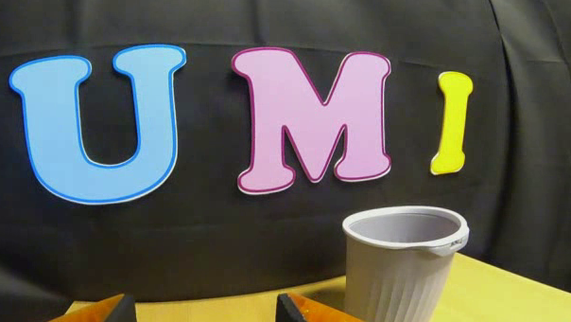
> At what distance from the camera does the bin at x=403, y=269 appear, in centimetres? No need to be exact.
40 centimetres
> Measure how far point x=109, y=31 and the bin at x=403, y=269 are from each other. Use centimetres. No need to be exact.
62 centimetres
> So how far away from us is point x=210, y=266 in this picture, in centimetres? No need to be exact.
54 centimetres
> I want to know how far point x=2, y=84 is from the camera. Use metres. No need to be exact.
0.32 metres
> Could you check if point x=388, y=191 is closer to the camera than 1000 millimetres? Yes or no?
Yes
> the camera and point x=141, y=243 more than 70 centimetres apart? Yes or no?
No
